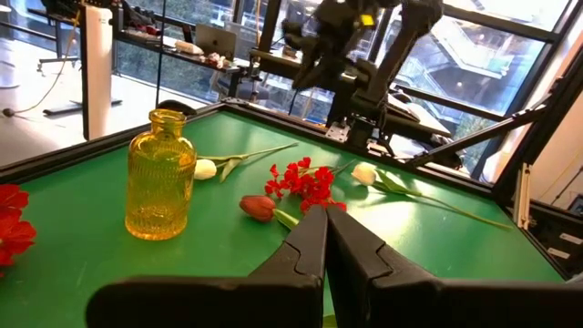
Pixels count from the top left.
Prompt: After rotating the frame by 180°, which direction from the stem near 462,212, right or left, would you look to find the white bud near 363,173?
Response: right

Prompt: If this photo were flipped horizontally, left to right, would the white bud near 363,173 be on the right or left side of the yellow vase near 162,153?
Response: left

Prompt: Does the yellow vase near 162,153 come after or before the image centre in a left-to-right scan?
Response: before

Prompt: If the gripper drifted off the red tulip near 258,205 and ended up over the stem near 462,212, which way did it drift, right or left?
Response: right

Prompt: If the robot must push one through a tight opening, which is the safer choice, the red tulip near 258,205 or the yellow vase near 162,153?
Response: the red tulip

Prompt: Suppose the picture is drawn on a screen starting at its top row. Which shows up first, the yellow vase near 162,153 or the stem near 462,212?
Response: the yellow vase

